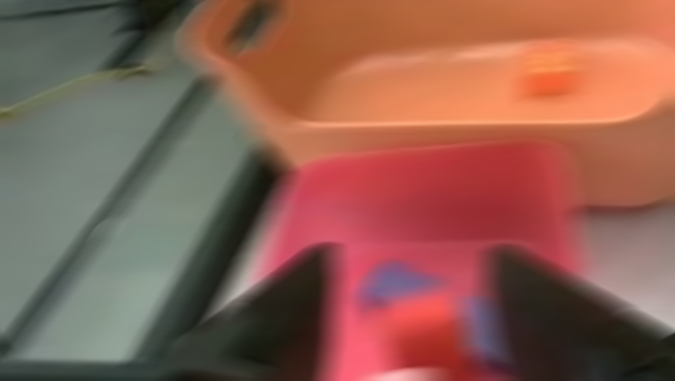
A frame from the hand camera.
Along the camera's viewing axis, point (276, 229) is 22.2 centimetres out.
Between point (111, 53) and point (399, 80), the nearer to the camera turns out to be point (399, 80).
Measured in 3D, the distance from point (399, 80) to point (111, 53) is 264.9 centimetres.
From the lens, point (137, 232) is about 163.6 centimetres away.
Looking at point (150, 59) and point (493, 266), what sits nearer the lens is point (493, 266).
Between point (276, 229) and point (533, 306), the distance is 15.4 centimetres.
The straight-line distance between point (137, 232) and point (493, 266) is 168.4 centimetres.
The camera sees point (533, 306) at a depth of 8.0 centimetres.
